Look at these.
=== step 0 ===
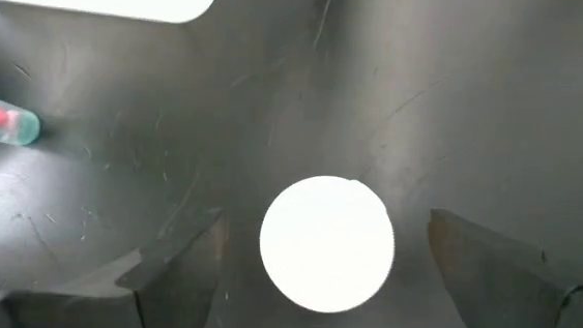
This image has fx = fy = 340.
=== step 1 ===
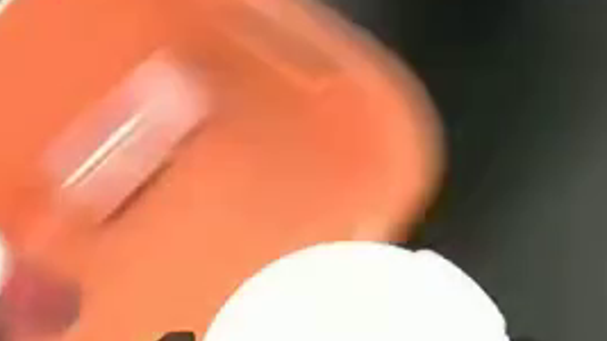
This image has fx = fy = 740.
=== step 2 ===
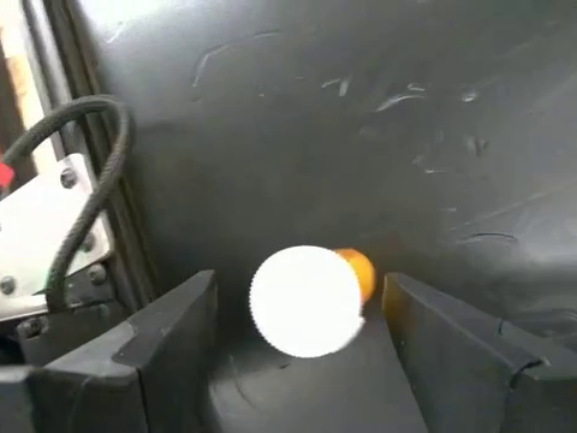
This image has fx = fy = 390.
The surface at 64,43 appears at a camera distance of 18.5 cm.
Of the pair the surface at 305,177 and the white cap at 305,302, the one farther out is the surface at 305,177.
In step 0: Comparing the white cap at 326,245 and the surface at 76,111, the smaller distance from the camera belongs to the white cap at 326,245.
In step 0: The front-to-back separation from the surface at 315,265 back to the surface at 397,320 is 5.3 cm.
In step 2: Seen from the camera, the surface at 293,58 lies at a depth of 16.1 cm.
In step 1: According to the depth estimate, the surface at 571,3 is 28.6 cm from the camera.
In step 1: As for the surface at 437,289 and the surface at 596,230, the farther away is the surface at 596,230.
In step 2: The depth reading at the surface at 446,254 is 14.3 cm.
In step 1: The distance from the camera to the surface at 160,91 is 27.4 cm.
